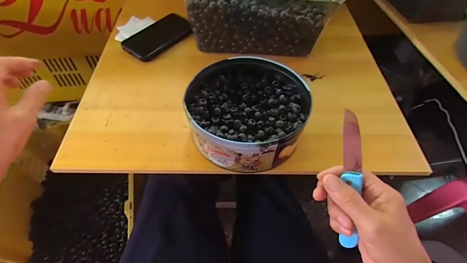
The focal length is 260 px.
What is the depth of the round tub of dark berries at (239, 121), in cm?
43.7
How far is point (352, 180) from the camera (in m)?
0.281
